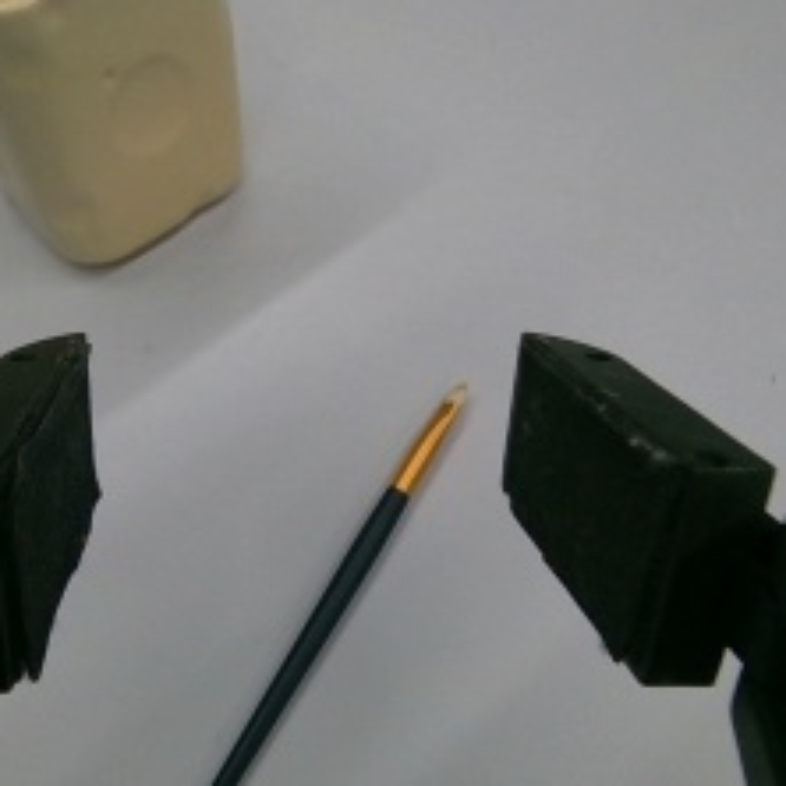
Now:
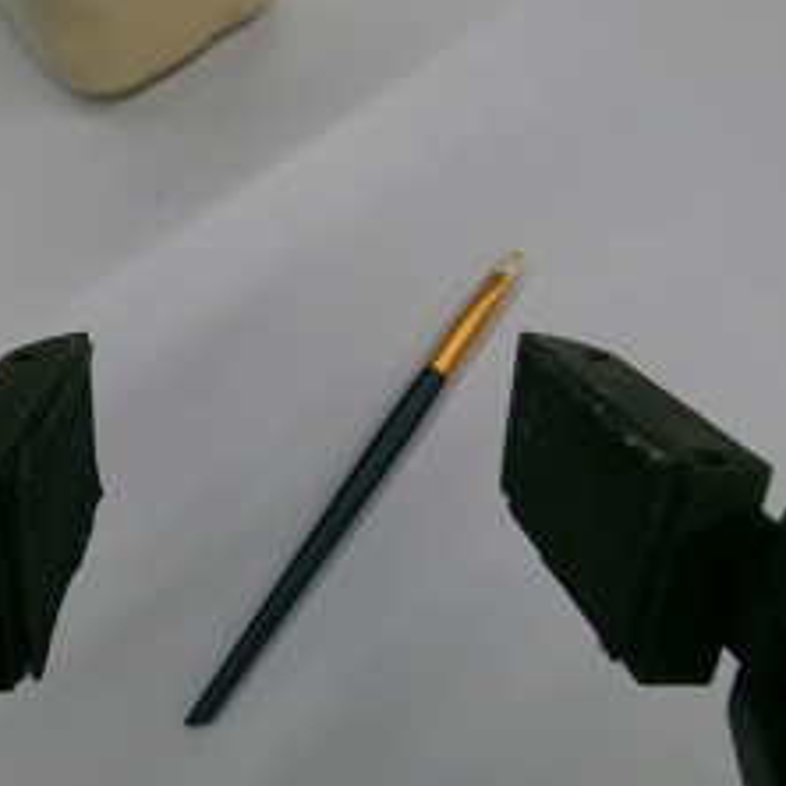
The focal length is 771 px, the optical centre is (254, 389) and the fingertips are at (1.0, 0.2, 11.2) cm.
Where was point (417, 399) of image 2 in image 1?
[384, 515]
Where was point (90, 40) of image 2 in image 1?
[84, 217]
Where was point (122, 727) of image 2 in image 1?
out of view
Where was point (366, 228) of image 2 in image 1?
[330, 368]
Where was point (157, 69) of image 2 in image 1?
[143, 241]
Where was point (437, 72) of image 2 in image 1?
[385, 235]
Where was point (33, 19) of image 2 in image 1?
[37, 204]
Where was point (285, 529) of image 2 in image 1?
[270, 642]
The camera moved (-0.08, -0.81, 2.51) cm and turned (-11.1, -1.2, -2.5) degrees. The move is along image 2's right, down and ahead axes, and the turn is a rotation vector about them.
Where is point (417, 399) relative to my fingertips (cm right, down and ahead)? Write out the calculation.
In image 1: (384, 515)
Lens distortion: small
With the camera's turn undone = (384, 515) rotated by (11.1, 1.2, 2.5) degrees = (397, 371)
Parallax in y = 371 - 399 = -28 px
Pixels from centre = 371 - 389 = -18 px
Depth = (focal length * move down - pixels from centre * move ahead) / parallax = (771 * (-0.81) - (-18) * 2.51) / (-28) = (-624.51 - (-45.18)) / (-28) = -579.33 / (-28) = 20.7 cm
Right of the camera = (x - centre x) * depth / focal length = (417 - 254) * 20.7 / 771 = 4.4 cm
Down from the camera = (y - centre y) * depth / focal length = (399 - 389) * 20.7 / 771 = 0.3 cm
Offset = (right, down, depth) - fingertips = (4.4, 0.3, 20.7) - (1.0, 0.2, 11.2) = (3.4, 0.1, 9.5) cm
Would the fingertips close on that exact spot? no
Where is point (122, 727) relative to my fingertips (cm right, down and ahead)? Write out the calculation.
In image 1: out of view, so can't triangulate
Depth ≈ 18.6 cm
Right of the camera = (x - centre x) * depth / focal length = (122 - 254) * 18.6 / 771 = -3.2 cm
Down from the camera = (y - centre y) * depth / focal length = (727 - 389) * 18.6 / 771 = 8.2 cm
Offset = (right, down, depth) - fingertips = (-3.2, 8.2, 18.6) - (1.0, 0.2, 11.2) = (-4.2, 8.0, 7.4) cm
Would the fingertips close on that exact spot? no
